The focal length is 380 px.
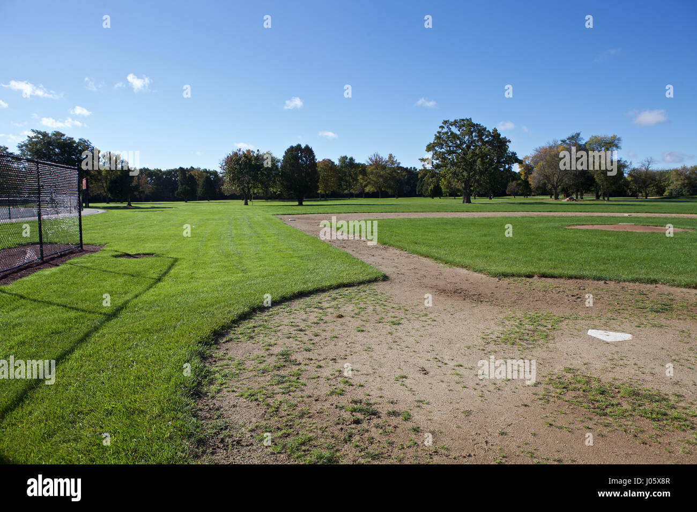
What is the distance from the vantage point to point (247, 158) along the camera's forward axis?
6750 cm

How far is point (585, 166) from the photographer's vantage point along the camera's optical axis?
71.2m

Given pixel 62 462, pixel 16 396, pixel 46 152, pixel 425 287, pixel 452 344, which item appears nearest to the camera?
pixel 62 462

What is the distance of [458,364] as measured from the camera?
4.63m

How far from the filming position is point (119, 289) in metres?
7.63

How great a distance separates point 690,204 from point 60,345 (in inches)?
2545

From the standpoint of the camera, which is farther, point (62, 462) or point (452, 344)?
point (452, 344)

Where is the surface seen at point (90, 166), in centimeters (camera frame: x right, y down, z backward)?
(-3466, -1208, -5134)

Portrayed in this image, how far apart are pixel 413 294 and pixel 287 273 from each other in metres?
3.32

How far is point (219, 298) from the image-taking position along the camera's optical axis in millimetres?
7164

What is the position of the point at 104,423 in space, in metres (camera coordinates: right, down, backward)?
(-2.06, 1.41, -3.22)

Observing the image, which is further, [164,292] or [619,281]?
[619,281]

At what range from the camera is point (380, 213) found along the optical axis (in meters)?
34.5

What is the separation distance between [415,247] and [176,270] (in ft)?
26.8

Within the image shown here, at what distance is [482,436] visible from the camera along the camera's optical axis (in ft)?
10.5

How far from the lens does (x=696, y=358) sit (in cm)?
480

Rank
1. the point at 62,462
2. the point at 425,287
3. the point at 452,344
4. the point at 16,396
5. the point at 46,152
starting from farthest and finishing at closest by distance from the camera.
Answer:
1. the point at 46,152
2. the point at 425,287
3. the point at 452,344
4. the point at 16,396
5. the point at 62,462

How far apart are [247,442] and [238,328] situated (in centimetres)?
287

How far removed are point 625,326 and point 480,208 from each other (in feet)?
129

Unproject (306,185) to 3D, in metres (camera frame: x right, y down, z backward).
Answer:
(-6.23, -10.44, -56.50)

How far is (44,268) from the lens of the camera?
9.48 m

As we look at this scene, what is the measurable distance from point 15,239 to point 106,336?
11.4m
